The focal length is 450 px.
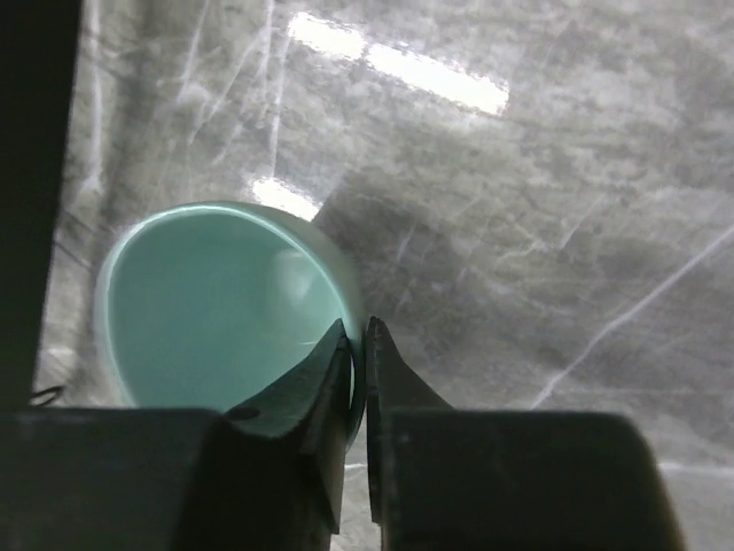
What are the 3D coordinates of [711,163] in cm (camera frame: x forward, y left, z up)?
(12.7, -9.6, 3.1)

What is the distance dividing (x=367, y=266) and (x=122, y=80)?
5.85 inches

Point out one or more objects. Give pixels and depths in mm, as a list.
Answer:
- teal mug [208,305]: 171 mm

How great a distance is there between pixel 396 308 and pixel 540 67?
0.328ft

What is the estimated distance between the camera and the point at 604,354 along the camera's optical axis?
0.15 metres

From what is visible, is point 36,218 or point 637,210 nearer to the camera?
point 637,210

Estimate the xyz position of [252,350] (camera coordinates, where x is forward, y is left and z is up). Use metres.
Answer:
(0.182, 0.050, -0.031)

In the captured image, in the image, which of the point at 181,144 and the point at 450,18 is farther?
the point at 181,144

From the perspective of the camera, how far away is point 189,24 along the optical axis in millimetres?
186

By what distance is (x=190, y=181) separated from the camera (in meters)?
0.21

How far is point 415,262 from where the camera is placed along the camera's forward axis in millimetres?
174

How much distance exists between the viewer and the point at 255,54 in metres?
0.18

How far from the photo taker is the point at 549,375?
6.50 inches

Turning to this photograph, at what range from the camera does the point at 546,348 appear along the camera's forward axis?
16.2 centimetres

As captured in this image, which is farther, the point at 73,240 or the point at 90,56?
the point at 73,240

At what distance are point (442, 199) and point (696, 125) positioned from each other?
78 mm

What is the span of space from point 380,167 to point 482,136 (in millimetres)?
39

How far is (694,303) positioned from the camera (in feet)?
0.46
